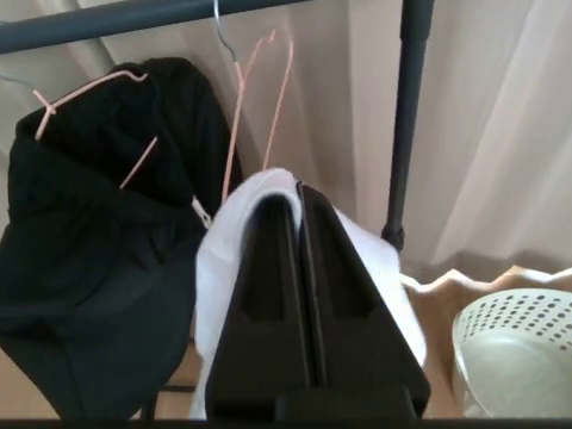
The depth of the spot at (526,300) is 40.4 inches.
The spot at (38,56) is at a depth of 24.4 inches.
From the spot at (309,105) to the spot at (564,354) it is 39.8 inches.
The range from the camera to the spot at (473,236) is 42.4 inches.
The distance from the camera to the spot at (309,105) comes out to 28.5 inches.
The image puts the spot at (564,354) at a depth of 43.0 inches.
